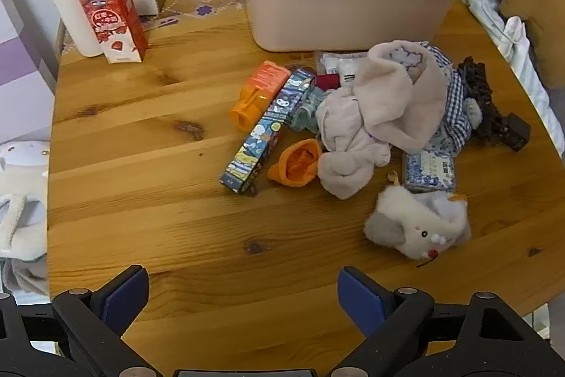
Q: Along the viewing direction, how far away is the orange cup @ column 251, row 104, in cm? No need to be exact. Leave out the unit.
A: 39
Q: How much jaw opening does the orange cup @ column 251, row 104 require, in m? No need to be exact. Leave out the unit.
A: 0.04
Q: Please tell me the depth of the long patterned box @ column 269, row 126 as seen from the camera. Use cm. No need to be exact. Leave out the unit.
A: 39
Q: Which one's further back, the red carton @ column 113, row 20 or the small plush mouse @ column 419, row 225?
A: red carton
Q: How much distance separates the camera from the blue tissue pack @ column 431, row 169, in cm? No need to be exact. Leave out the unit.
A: 38
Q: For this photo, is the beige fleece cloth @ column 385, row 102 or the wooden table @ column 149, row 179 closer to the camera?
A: beige fleece cloth
